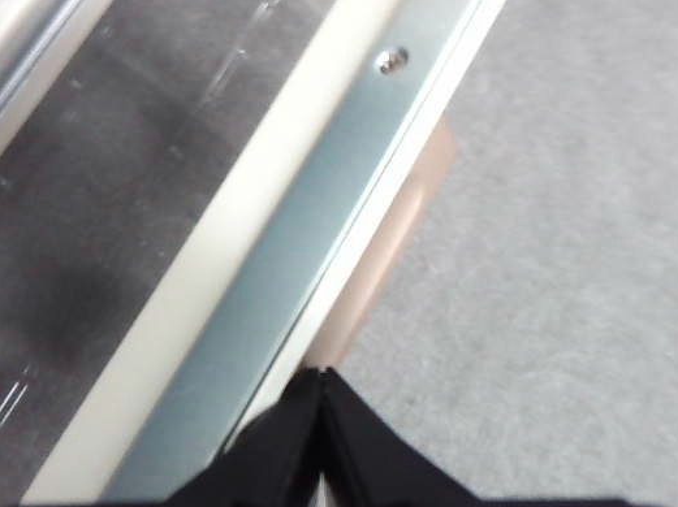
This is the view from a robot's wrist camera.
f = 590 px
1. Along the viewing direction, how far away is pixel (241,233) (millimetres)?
113 mm.
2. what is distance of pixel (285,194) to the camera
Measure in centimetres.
11.3 cm.
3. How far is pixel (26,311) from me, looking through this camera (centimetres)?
23.0 cm.
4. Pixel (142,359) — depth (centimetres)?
10.9 cm.
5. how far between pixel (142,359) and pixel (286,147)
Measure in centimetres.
4.9 cm.
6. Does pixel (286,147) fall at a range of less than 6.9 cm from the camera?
Nope.
